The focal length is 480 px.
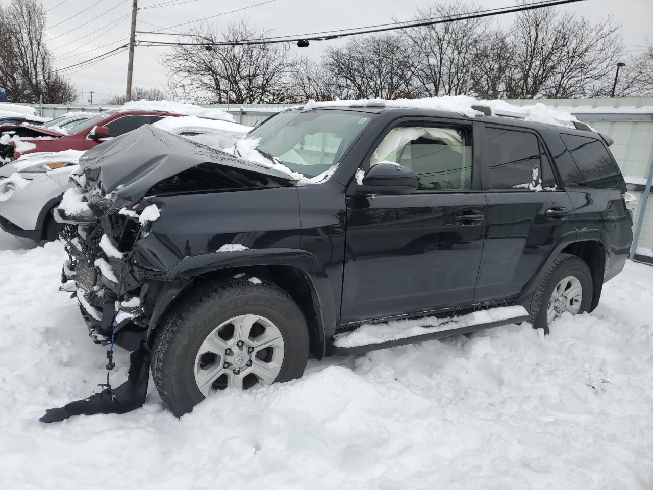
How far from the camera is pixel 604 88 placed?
30500 millimetres

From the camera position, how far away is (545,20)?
107ft

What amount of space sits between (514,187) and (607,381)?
1.56 m

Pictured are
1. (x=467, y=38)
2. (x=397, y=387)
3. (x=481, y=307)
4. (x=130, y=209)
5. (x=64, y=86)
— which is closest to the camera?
(x=130, y=209)

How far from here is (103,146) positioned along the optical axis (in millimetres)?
3521

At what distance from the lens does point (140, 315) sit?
98.4 inches

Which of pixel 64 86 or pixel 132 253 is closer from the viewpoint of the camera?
pixel 132 253

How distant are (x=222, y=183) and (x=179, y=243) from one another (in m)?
0.42

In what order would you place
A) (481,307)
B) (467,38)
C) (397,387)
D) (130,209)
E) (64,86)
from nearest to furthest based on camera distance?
(130,209), (397,387), (481,307), (467,38), (64,86)

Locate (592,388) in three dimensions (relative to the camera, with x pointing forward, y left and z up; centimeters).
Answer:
(332, -184, -99)

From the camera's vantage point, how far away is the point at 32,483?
204 centimetres

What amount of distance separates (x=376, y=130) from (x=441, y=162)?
1.93 feet

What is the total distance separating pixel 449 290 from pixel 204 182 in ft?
6.15

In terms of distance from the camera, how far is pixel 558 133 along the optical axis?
4098 mm

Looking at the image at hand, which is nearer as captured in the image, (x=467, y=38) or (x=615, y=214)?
(x=615, y=214)

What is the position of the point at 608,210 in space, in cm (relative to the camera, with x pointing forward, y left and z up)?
(432, -253, 31)

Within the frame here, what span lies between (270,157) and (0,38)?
5416 centimetres

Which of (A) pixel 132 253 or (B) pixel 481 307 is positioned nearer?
(A) pixel 132 253

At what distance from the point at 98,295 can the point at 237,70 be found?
122 feet

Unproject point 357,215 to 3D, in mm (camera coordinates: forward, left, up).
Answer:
(2875, -185, 175)

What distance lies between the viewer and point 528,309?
4.06 m

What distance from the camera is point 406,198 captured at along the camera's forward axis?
121 inches

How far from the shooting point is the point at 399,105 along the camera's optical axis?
3.41 metres
